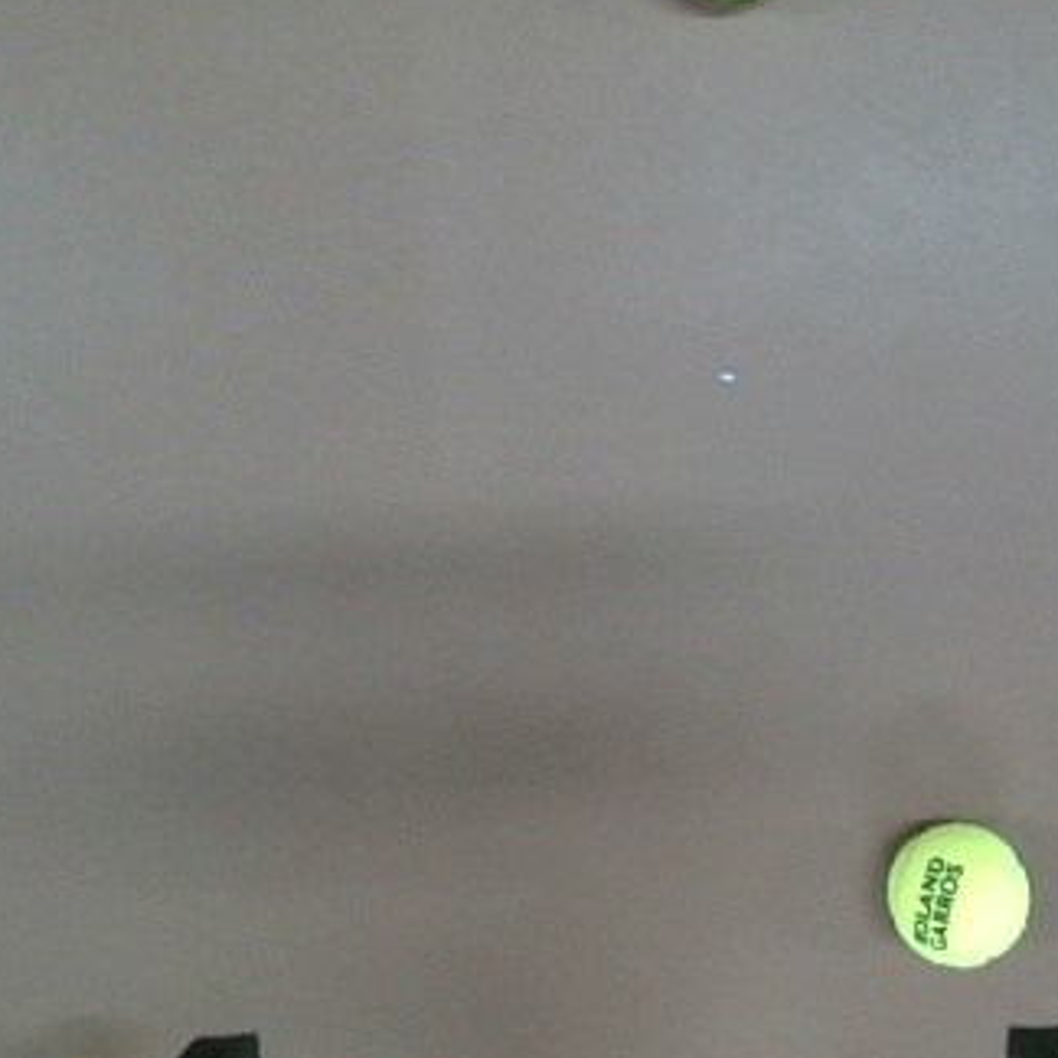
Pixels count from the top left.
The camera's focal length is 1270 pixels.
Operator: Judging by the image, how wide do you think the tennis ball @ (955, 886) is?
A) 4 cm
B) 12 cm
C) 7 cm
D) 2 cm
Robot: C
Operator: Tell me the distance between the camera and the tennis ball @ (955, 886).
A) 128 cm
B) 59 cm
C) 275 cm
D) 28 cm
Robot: B
